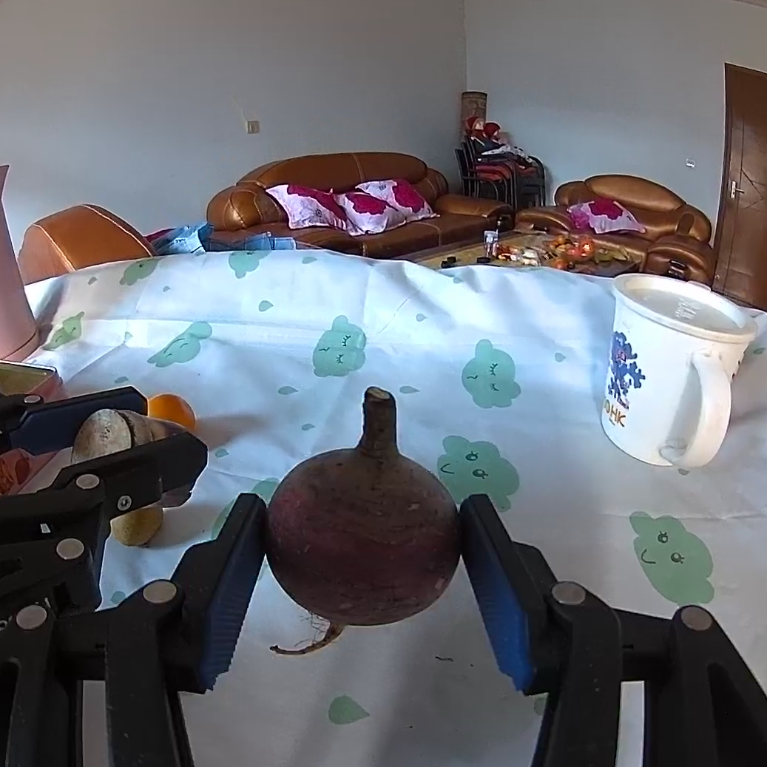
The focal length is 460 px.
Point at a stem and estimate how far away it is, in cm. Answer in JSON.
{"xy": [377, 443], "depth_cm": 10.9}
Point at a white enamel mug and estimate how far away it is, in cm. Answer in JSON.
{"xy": [677, 342], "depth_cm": 19.5}
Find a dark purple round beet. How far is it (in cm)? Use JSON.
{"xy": [361, 532], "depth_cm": 9.8}
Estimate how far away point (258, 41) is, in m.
2.34
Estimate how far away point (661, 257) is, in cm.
245.8
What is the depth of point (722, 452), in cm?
23.1
